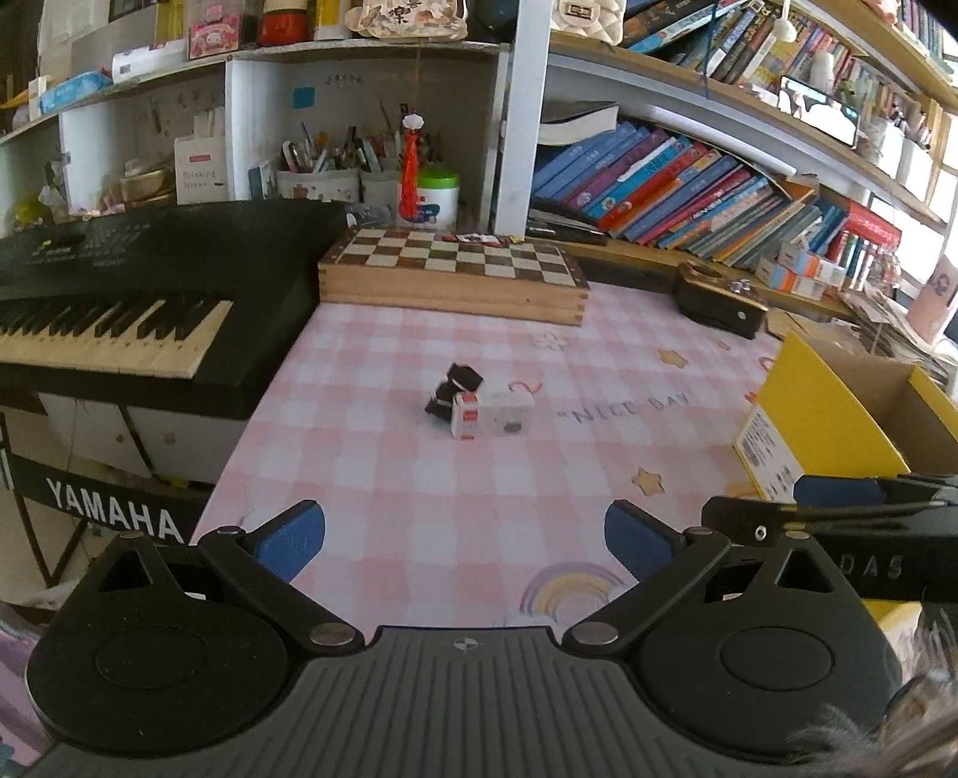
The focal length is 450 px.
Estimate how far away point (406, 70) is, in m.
0.64
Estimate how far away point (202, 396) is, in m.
0.33
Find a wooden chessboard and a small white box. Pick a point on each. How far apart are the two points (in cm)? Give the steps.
Wooden chessboard: at (455, 273), depth: about 43.9 cm
Small white box: at (493, 415), depth: about 30.9 cm
Offset in the image plane: about 14.0 cm
Depth offset = 43.9 - 30.9 = 13.0 cm
Total distance = sqrt(offset in the image plane^2 + depth offset^2) = sqrt(14.0^2 + 13.0^2) = 19.1 cm
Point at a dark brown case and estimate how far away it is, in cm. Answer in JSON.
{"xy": [719, 300], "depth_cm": 50.0}
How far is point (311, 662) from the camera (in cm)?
5.3
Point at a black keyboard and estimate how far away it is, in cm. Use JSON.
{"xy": [120, 312], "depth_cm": 38.8}
